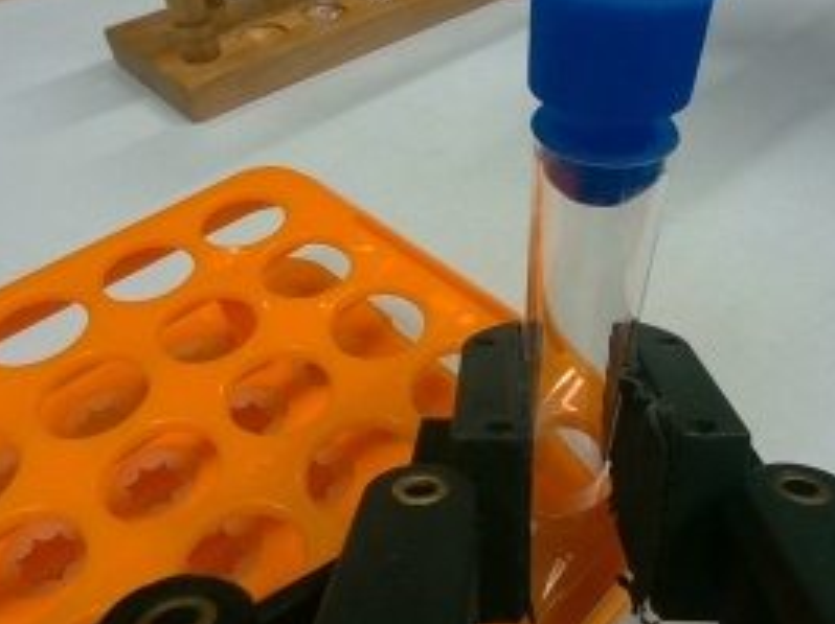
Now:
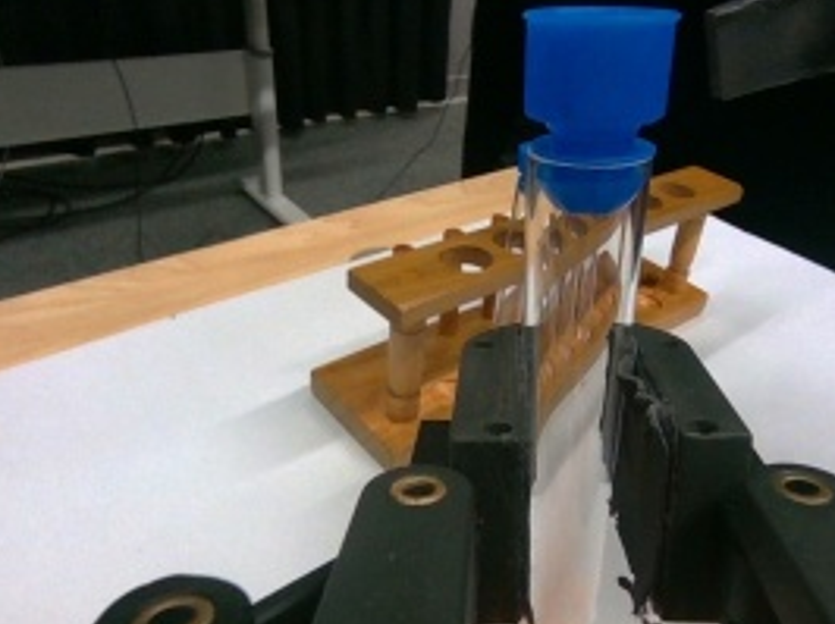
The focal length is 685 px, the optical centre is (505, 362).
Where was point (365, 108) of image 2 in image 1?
out of view
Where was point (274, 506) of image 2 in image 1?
[58, 159]
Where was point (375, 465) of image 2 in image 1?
[179, 117]
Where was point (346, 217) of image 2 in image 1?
out of view
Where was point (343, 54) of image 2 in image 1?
out of view
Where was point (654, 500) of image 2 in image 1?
on the gripper
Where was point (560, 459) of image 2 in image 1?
moved
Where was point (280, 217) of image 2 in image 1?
hidden
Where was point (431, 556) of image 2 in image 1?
on the gripper
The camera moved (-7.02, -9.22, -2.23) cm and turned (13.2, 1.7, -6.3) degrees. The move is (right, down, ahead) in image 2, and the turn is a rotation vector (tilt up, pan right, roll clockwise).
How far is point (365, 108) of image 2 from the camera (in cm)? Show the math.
Match in image 1: out of view, so can't triangulate
Estimated depth ≈ 246.0 cm
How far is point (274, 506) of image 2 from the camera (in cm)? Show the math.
Match in image 1: (58, 159)
Lens distortion: small
With the camera's turn undone = (58, 159) rotated by (-13.2, -1.7, 6.3) degrees = (67, 273)
Shift in y = 273 − 506 = -233 px
Pixels from centre = 273 − 362 = -89 px
Depth = (focal length × move down − pixels from centre × move ahead) ÷ shift = (685 × (-9.22) − (-89) × (-2.23)) ÷ (-233) = (-6315.7 − 198.47) ÷ (-233) = -6514.17 ÷ (-233) = 28.0 cm
